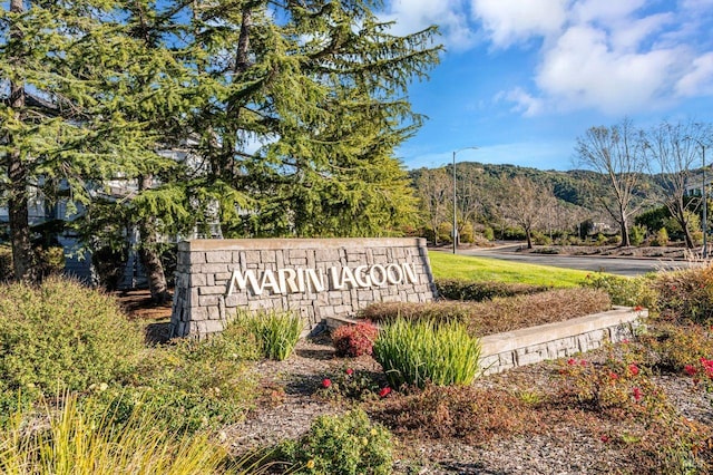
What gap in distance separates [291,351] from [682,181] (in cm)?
3338

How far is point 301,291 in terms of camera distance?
889 centimetres

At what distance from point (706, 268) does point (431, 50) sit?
316 inches

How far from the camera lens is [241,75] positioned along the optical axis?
11477mm

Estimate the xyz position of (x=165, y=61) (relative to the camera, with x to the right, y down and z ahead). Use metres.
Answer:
(-4.53, -4.16, 10.91)

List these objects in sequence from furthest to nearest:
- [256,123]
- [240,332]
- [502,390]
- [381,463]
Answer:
[256,123], [240,332], [502,390], [381,463]

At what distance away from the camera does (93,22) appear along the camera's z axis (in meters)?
11.7

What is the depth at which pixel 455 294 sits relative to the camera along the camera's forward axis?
36.9 ft

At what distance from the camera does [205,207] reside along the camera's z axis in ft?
36.4

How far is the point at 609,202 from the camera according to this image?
49.0 meters

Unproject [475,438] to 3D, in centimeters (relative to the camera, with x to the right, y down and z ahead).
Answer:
(100, 169, 386)

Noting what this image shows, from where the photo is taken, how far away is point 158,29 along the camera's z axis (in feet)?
42.3

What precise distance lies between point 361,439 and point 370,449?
93mm

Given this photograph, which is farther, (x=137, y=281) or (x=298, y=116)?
(x=137, y=281)

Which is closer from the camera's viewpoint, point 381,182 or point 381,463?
point 381,463

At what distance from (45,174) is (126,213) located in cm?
231

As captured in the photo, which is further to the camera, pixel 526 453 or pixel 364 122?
pixel 364 122

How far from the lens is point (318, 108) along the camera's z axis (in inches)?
438

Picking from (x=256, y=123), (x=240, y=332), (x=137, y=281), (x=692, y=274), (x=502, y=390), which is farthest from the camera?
(x=137, y=281)

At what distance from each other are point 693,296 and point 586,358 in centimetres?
446

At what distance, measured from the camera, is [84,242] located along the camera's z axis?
36.3 feet

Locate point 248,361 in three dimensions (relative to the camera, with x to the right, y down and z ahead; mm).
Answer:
(-1462, 1690, 6266)

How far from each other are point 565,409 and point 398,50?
32.2 feet
